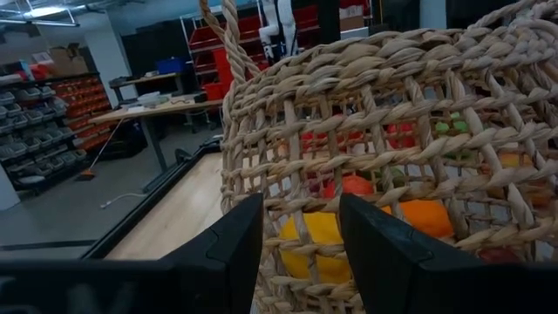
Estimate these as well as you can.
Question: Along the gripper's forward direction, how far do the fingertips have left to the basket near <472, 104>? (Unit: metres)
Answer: About 0.033 m, forward only.

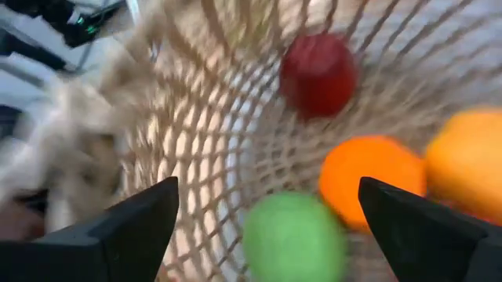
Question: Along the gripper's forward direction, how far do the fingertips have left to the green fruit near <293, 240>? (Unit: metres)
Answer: About 0.042 m, forward only.

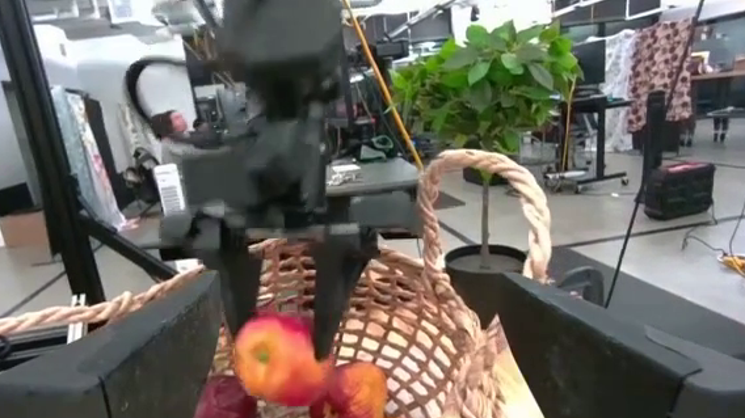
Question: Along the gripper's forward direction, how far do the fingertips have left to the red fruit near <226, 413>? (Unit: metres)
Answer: About 0.216 m, forward only.

